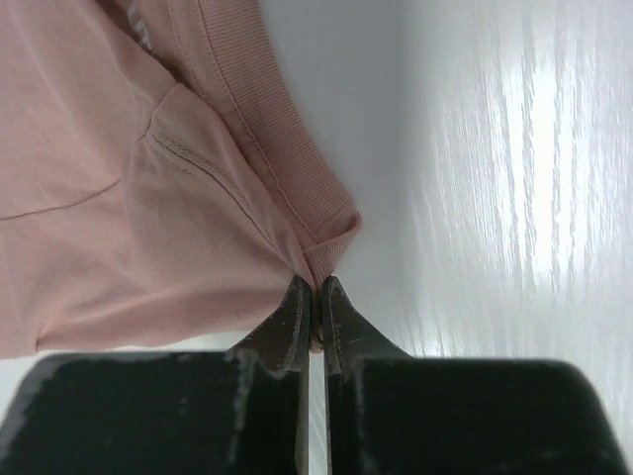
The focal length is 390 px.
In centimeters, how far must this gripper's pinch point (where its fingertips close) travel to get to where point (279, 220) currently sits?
2.7

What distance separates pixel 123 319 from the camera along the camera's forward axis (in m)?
0.194

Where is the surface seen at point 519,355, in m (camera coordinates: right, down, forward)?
(0.081, 0.049, 0.155)

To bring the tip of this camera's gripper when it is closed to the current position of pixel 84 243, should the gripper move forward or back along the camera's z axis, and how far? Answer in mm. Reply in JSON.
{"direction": "forward", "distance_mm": 35}

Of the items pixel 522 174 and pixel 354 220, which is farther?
pixel 354 220

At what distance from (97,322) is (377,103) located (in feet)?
0.573

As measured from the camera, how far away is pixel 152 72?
0.467 feet

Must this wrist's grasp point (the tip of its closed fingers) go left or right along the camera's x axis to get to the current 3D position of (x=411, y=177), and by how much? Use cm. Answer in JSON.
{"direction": "right", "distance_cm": 3.3}

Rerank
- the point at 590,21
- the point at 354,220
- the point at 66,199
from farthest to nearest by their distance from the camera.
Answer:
the point at 66,199 → the point at 354,220 → the point at 590,21

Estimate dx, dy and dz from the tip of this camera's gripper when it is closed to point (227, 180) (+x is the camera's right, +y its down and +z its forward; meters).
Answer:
(-0.034, -0.037, 0.000)

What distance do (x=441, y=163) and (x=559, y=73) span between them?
41mm

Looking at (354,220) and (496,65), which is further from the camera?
(354,220)

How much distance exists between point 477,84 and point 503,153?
0.023m

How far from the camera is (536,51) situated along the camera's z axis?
0.111 metres

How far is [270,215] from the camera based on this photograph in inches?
5.95

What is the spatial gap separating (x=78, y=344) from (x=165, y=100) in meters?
0.143

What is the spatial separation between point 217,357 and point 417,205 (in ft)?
0.375

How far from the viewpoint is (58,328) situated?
20.5cm

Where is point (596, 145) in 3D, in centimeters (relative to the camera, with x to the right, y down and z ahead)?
(8.4, -2.7, 11.7)

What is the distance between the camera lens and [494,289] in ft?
0.476

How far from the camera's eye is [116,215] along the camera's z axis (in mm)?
173

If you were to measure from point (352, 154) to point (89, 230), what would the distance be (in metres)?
0.129

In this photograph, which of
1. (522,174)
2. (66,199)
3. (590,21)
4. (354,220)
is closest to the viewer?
(590,21)

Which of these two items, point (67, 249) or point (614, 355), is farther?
point (67, 249)

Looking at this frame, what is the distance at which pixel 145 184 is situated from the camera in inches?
6.23

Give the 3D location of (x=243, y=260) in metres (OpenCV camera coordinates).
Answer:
(-0.031, 0.011, 0.162)

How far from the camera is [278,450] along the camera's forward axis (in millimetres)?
57
